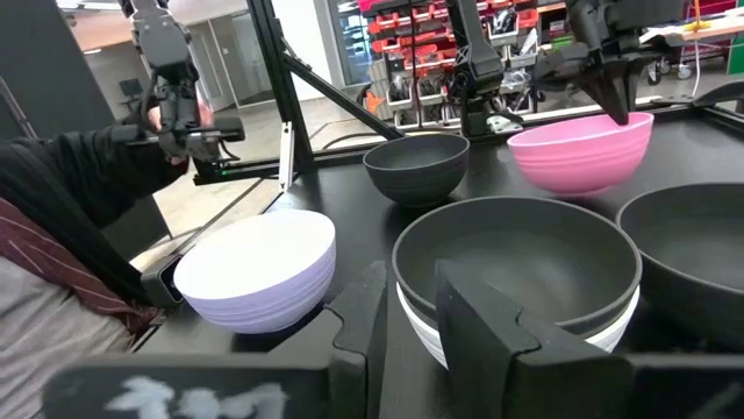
Which direction, left or right, would you tug the matt black bowl @ column 682, row 220 to get it farther from the middle of the image?
Right.
If the photo were flipped vertically, which side would the smooth pink bowl @ column 579, row 155 be on, right or left?
Right.
Turning the photo upside down by flipping it top to bottom, on which side would the white bowl @ column 610, row 339 appear, left or right?
Right.
Imagine wiping the image blank with a sideways stroke beginning at the left border. Does the white bowl @ column 610, row 339 vanish ahead of the centre point?
No.
